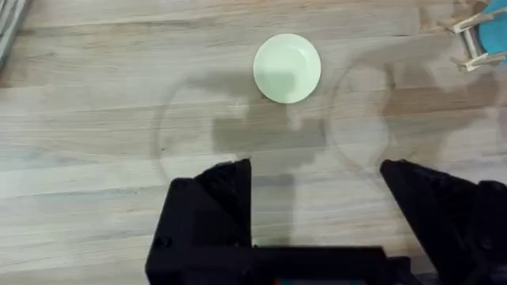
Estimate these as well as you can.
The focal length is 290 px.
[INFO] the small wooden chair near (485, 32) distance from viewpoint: 48.5 centimeters
